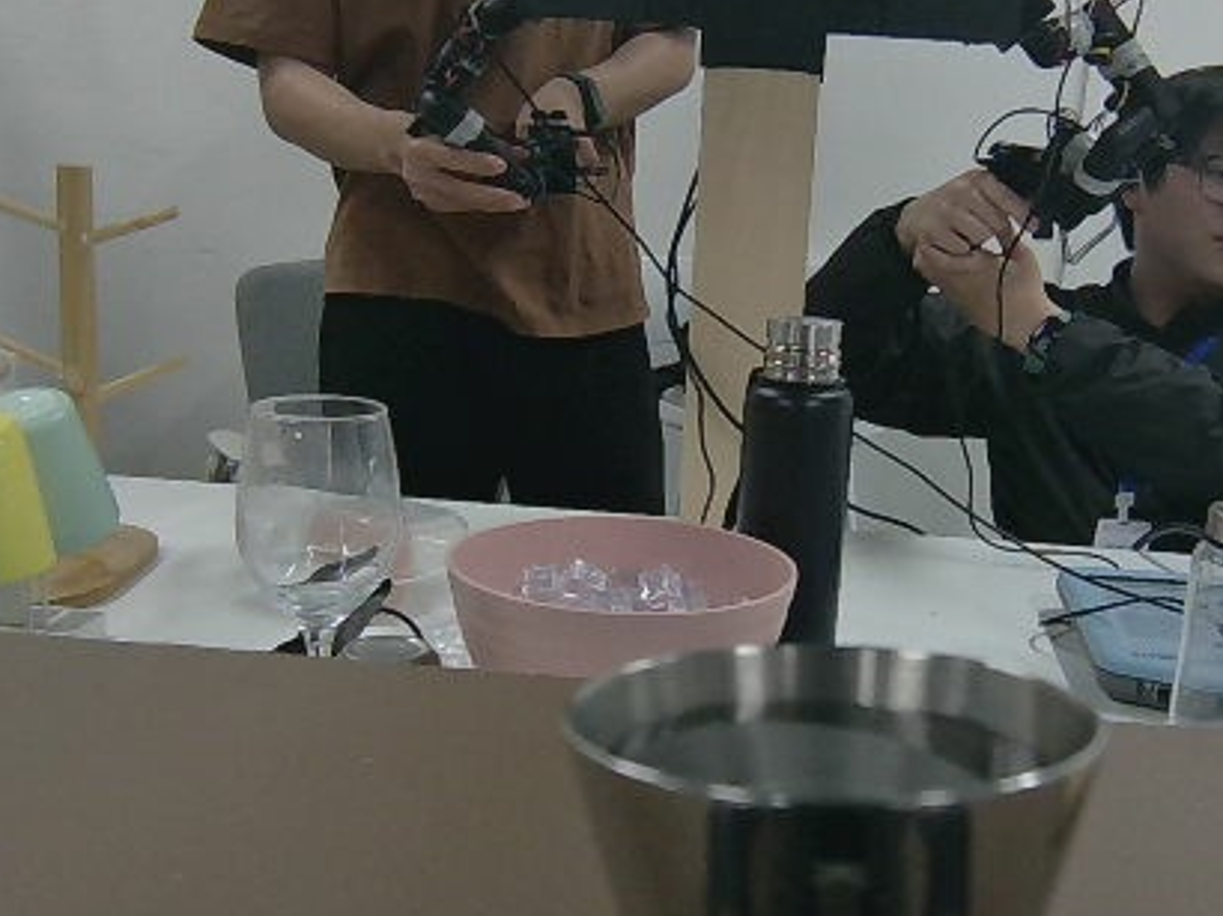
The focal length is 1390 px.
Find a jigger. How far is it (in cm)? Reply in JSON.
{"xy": [833, 902], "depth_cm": 19.1}
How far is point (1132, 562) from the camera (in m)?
1.210
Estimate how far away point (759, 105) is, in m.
1.110
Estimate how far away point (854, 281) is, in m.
1.394
